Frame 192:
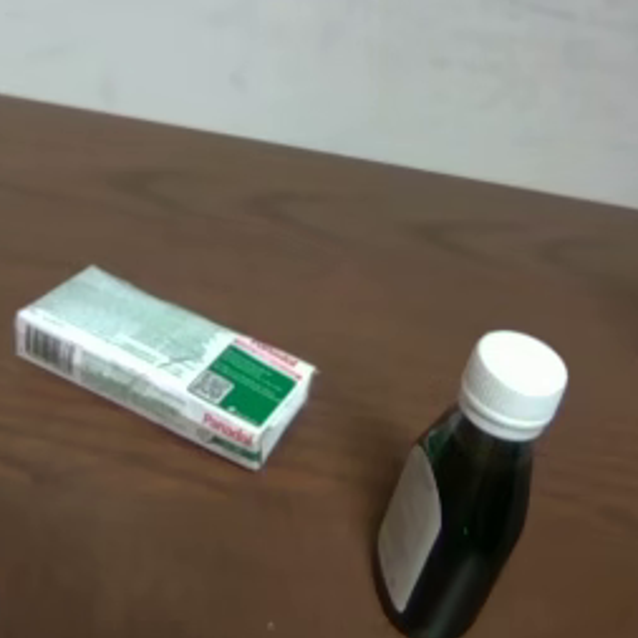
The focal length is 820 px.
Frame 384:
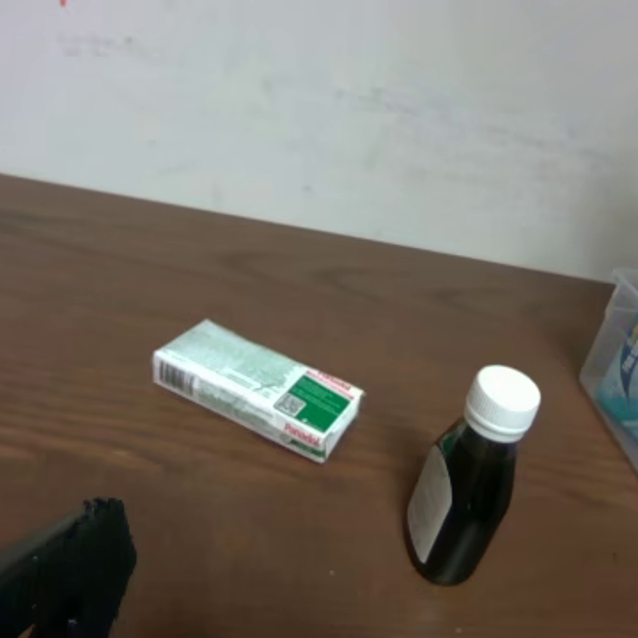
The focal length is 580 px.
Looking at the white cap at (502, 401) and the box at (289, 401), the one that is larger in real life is the box.
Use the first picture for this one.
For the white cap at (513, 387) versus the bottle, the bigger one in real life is the bottle.
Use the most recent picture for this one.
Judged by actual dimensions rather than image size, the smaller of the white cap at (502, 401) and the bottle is the white cap.
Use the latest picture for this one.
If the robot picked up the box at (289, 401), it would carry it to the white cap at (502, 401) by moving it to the right in the frame.
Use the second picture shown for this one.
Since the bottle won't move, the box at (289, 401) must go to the right in the image to meet it.
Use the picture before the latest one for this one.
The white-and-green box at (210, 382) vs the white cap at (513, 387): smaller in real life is the white cap.
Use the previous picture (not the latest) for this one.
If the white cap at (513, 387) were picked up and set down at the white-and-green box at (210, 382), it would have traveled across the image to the left.
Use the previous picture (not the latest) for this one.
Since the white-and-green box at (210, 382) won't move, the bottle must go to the left in the image to meet it.
